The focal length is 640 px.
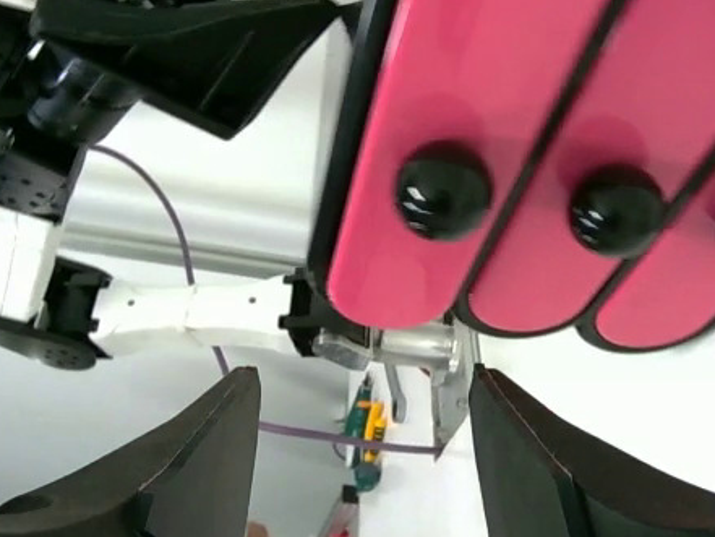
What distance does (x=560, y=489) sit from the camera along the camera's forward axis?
0.078 m

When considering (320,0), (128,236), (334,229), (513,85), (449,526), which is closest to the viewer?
(513,85)

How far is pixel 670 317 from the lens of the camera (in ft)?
0.881

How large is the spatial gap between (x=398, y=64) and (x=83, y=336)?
527mm

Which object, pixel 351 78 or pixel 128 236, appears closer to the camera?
pixel 351 78

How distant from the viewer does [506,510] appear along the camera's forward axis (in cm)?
10.8

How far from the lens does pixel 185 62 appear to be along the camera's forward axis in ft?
0.949

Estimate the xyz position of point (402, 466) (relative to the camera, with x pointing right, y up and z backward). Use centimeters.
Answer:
(5.5, -23.9, -76.3)

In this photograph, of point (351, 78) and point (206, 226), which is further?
point (206, 226)

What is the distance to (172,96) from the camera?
30.1 cm

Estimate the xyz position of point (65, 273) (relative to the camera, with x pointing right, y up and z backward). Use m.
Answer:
(-0.282, -0.005, -0.622)

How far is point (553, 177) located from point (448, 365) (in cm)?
43.6

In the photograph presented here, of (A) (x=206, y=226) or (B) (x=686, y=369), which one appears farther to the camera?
(A) (x=206, y=226)

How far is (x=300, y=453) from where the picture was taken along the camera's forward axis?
50.80 inches

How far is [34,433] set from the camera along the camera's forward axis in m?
1.449

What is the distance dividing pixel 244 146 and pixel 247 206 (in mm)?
104

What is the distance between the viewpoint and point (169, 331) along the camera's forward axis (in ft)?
1.995

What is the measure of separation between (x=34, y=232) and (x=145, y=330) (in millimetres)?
152

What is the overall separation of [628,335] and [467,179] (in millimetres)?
143

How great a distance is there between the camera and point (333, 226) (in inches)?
8.72

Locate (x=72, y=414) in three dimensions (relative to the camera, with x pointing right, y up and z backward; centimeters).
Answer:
(-62.1, -31.8, -139.0)

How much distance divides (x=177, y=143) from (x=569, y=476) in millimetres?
885

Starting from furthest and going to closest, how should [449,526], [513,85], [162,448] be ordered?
[449,526]
[513,85]
[162,448]
